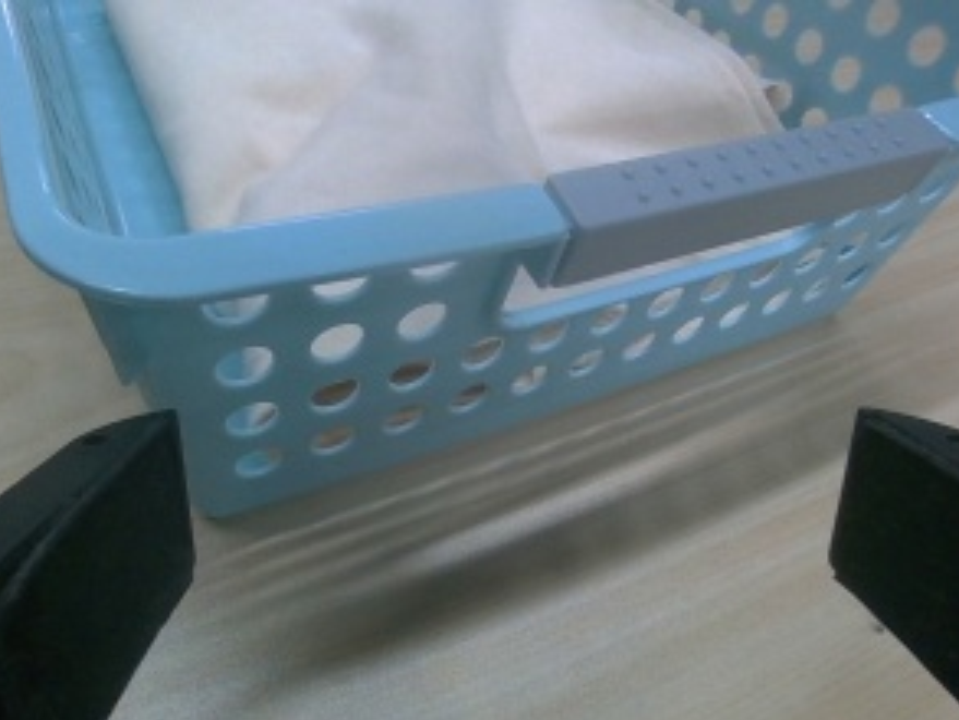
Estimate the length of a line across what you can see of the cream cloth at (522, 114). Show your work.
Actual size ≈ 18.2 cm
Endpoints: (152, 114), (770, 114)
Size in the image = 770 − 152 = 618 px
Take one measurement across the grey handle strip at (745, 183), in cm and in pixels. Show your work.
Actual size ≈ 1.5 cm
Endpoints: (737, 141), (755, 235)
Size in the image = √((755 − 737)² + (235 − 141)²) = 96 px
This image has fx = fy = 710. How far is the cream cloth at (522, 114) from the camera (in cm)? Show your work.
Distance = focal length × actual size / size in the image = 710 × 18.2 / 618 = 20.9 cm
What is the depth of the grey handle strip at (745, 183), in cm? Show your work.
Distance = focal length × actual size / size in the image = 710 × 1.5 / 96 = 11.1 cm
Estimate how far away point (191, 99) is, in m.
0.202
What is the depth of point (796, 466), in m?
0.183
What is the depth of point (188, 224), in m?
0.193
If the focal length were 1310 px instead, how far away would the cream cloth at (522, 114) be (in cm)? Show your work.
Distance = focal length × actual size / size in the image = 1310 × 18.2 / 618 = 38.6 cm
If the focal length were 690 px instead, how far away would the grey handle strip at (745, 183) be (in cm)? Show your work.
Distance = focal length × actual size / size in the image = 690 × 1.5 / 96 = 10.8 cm
